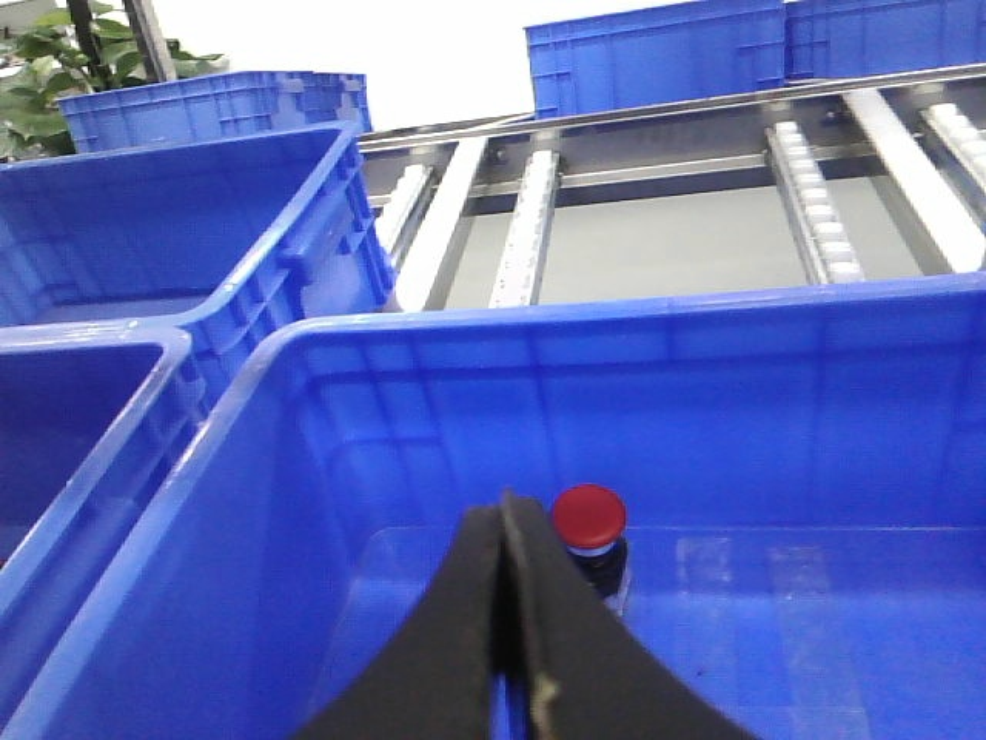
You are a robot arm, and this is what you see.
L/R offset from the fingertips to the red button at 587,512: 0.05 m right
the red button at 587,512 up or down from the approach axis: down
